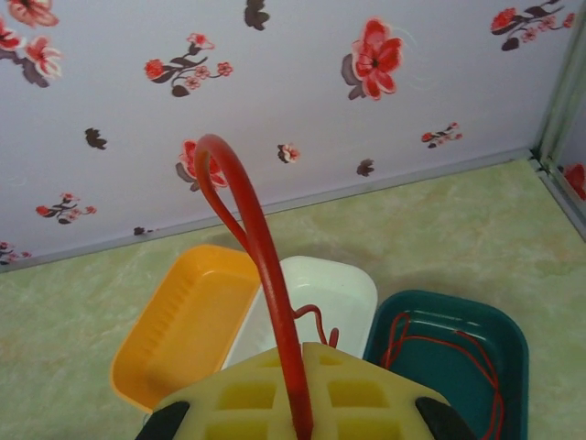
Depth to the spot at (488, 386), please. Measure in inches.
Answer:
16.3
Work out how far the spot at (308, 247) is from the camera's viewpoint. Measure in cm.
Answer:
60.8
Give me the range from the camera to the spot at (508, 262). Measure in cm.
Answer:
50.2
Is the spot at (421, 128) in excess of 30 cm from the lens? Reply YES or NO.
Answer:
YES.
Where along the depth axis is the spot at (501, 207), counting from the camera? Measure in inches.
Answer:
22.0
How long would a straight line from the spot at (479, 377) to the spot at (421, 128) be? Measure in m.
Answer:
0.383
